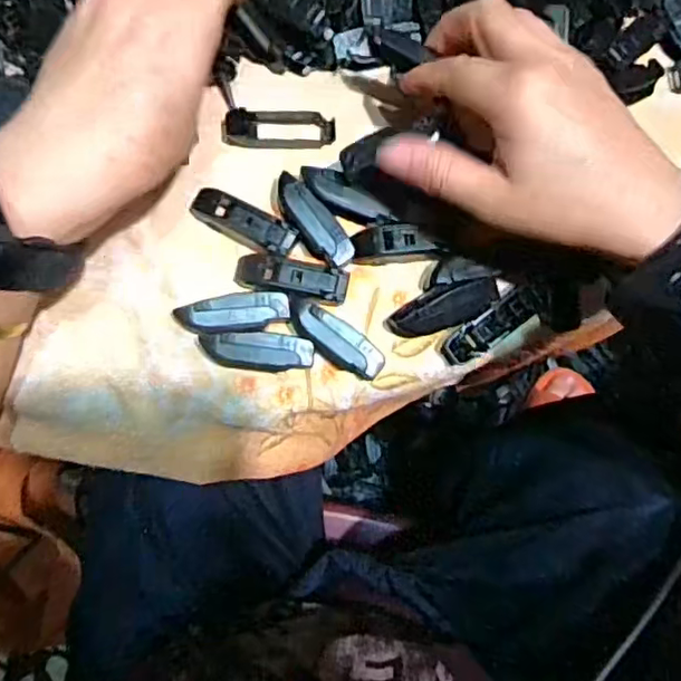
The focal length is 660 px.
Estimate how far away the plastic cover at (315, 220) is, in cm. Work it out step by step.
Opposite edges: (279, 176), (346, 266)
Physical size ≈ 5.6 cm
Size in pixels = √((346 − 279)² + (266 − 176)²) = 112 px
Distance from the camera = focal length × physical size ÷ size in pixels = 660 × 5.6 ÷ 112 = 33.0 cm
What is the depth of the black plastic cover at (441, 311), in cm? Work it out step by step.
Opposite edges: (385, 326), (498, 290)
Physical size ≈ 6.1 cm
Size in pixels = √((498 − 385)² + (326 − 290)²) = 119 px
Distance from the camera = focal length × physical size ÷ size in pixels = 660 × 6.1 ÷ 119 = 33.8 cm
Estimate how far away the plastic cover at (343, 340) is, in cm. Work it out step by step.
Opposite edges: (292, 310), (379, 372)
Physical size ≈ 5.4 cm
Size in pixels = √((379 − 292)² + (372 − 310)²) = 107 px
Distance from the camera = focal length × physical size ÷ size in pixels = 660 × 5.4 ÷ 107 = 33.3 cm
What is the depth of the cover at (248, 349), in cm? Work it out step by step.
Opposite edges: (204, 352), (314, 352)
Physical size ≈ 5.4 cm
Size in pixels = 314 − 204 = 110 px
Distance from the camera = focal length × physical size ÷ size in pixels = 660 × 5.4 ÷ 110 = 32.4 cm
